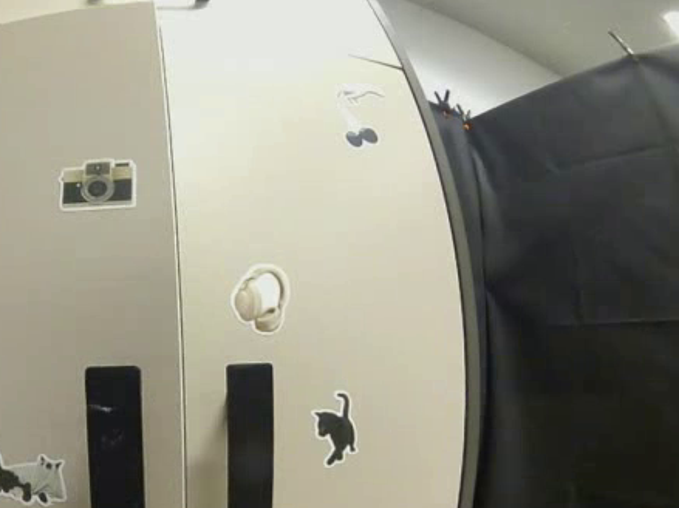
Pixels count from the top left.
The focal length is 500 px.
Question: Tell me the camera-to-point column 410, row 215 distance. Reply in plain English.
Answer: Maybe 41 cm.

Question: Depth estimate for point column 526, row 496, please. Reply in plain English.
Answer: 92 cm.

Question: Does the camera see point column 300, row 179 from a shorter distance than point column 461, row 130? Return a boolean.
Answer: true

